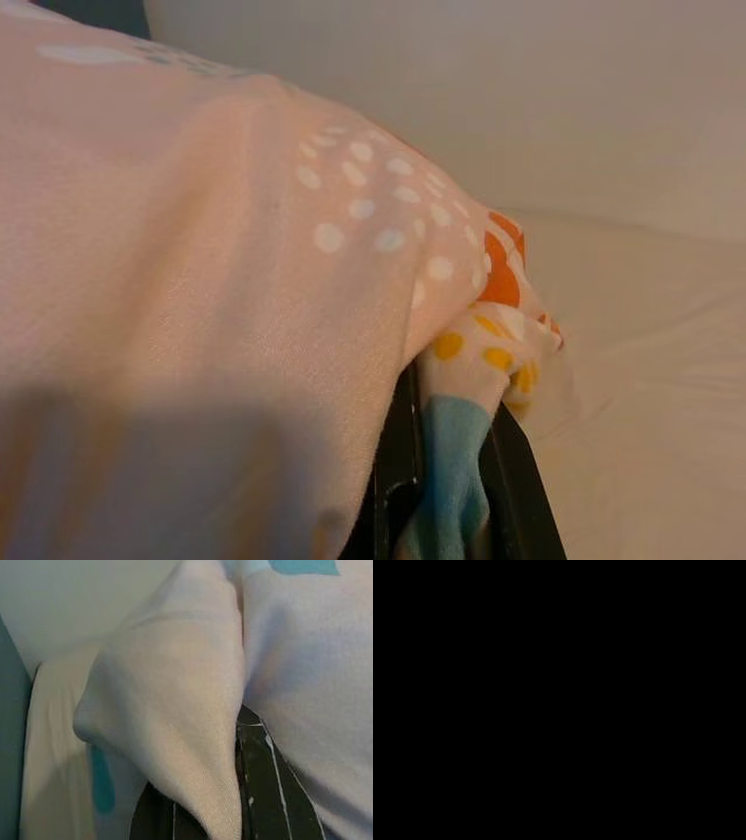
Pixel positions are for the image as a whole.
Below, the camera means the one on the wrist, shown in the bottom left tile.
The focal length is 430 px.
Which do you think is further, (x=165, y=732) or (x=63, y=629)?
(x=63, y=629)

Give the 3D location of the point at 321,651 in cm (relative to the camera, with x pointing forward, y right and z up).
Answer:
(10.0, 3.1, 1.1)

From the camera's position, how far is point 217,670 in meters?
0.09

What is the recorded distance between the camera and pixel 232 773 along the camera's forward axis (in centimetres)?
7.5

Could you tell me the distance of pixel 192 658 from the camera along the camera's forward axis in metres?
0.10

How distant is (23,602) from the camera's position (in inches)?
32.39

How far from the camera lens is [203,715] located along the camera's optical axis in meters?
0.08

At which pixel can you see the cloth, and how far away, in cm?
(193, 739), 7.8 cm

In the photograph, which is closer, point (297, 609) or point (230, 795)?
point (230, 795)

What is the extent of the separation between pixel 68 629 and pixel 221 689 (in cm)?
85.6

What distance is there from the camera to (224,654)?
98 mm

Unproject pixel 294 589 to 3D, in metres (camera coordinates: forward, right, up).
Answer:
(0.113, 0.028, 0.029)

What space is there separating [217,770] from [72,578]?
2.694 ft

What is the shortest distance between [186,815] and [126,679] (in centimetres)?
3.4

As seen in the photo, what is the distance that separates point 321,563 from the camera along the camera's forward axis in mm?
118

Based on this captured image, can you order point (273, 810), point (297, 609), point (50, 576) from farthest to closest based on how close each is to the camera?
point (50, 576), point (297, 609), point (273, 810)

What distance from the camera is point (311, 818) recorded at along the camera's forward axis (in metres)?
0.07

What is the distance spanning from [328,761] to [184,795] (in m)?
0.03
